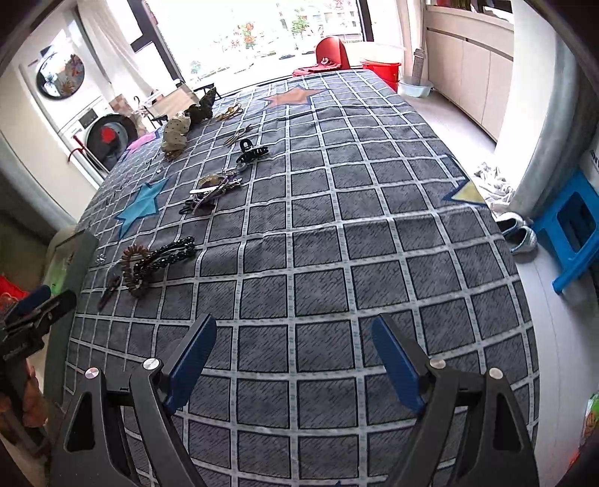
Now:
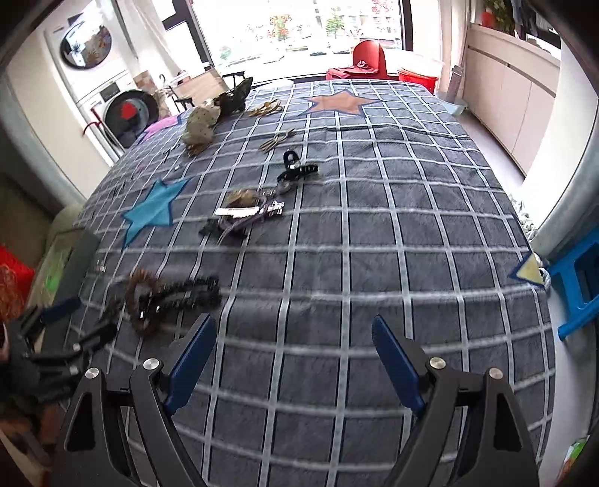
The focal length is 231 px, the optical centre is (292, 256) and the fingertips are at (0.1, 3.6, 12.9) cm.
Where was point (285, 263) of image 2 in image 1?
[243, 217]
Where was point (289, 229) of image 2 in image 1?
[246, 194]
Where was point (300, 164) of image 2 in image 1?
[253, 148]
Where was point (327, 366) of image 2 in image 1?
[276, 282]
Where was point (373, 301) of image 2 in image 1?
[311, 230]
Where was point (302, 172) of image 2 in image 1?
[255, 154]
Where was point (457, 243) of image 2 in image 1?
[386, 181]
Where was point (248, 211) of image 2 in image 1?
[214, 187]
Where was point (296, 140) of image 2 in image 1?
[252, 132]
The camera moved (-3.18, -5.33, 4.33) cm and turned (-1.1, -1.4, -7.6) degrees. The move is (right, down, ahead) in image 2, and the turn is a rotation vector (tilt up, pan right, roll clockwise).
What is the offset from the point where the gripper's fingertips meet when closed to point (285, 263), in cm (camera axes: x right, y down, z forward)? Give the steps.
Same point in image 1: (243, 217)
Lens distortion: small
Without the rotation = (243, 217) rotated by (1.1, 1.4, 7.6) degrees = (255, 207)
Disparity in y = 207 - 263 = -56 px
Pixels from centre = 207 - 256 = -49 px
Depth = (focal length · move down - pixels from centre · move ahead) / disparity = (231 · (-5.33) - (-49) · 4.33) / (-56) = (-1231.23 - (-212.17)) / (-56) = -1019.06 / (-56) = 18.2 cm
Right of the camera = (x - centre x) · depth / focal length = (285 - 292) · 18.2 / 231 = -0.6 cm
Down from the camera = (y - centre y) · depth / focal length = (263 - 256) · 18.2 / 231 = 0.6 cm
From the fingertips = (right, down, depth) - fingertips = (-0.6, 0.6, 18.2) - (0.1, 3.6, 12.9) = (-0.7, -3.0, 5.3) cm
Between the fingers? no
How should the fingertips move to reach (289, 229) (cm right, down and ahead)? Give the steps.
Same point in image 1: (246, 194)
Lens distortion: small
Without the rotation = (246, 194) rotated by (1.1, 1.4, 7.6) degrees = (260, 184)
Disparity in y = 184 - 229 = -45 px
Pixels from centre = 184 - 256 = -72 px
Depth = (focal length · move down - pixels from centre · move ahead) / disparity = (231 · (-5.33) - (-72) · 4.33) / (-45) = (-1231.23 - (-311.76)) / (-45) = -919.47 / (-45) = 20.4 cm
Right of the camera = (x - centre x) · depth / focal length = (289 - 292) · 20.4 / 231 = -0.3 cm
Down from the camera = (y - centre y) · depth / focal length = (229 - 256) · 20.4 / 231 = -2.4 cm
From the fingertips = (right, down, depth) - fingertips = (-0.3, -2.4, 20.4) - (0.1, 3.6, 12.9) = (-0.4, -6.0, 7.5) cm
Between the fingers? no
